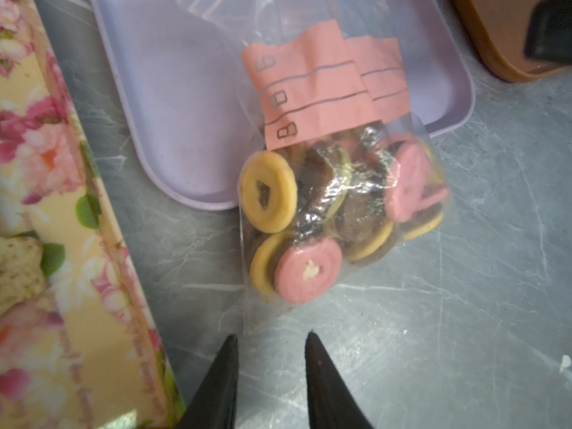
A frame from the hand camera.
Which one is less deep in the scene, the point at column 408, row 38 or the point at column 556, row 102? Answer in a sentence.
Comparing the point at column 408, row 38 with the point at column 556, row 102, the nearer to the camera is the point at column 408, row 38.
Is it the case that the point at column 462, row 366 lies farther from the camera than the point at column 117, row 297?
Yep
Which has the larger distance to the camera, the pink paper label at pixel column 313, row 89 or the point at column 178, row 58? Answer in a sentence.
For the pink paper label at pixel column 313, row 89 versus the point at column 178, row 58, the deeper object is the point at column 178, row 58.
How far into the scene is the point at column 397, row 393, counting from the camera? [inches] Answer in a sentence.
The depth of the point at column 397, row 393 is 5 inches.
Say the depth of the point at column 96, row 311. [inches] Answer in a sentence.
The point at column 96, row 311 has a depth from the camera of 4 inches.
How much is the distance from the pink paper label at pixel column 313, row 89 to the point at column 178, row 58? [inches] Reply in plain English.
Straight-line distance, the pink paper label at pixel column 313, row 89 to the point at column 178, row 58: 3 inches.
